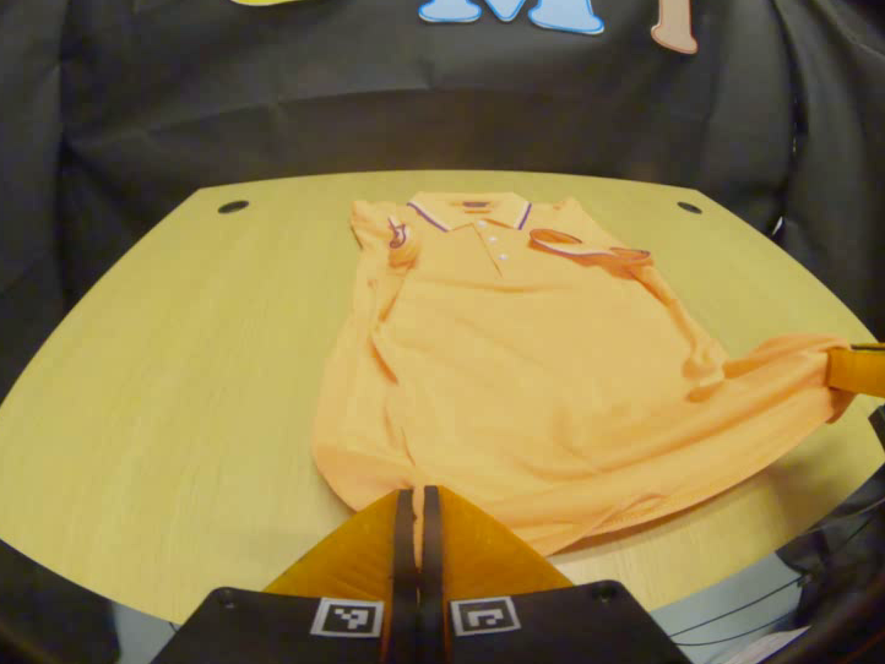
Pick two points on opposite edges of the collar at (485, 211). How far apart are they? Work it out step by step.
Actual span ≈ 16.5 cm
Edge pixels: (417, 211), (530, 211)
Apparent span = 530 - 417 = 113 px
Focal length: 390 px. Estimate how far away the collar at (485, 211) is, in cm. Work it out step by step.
Distance = focal length · actual span / apparent span = 390 · 16.5 / 113 = 56.9 cm
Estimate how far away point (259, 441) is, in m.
0.248
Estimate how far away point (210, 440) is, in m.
0.246
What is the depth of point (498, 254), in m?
0.443
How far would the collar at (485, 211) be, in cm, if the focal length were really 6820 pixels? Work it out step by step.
Distance = focal length · actual span / apparent span = 6820 · 16.5 / 113 = 995.8 cm
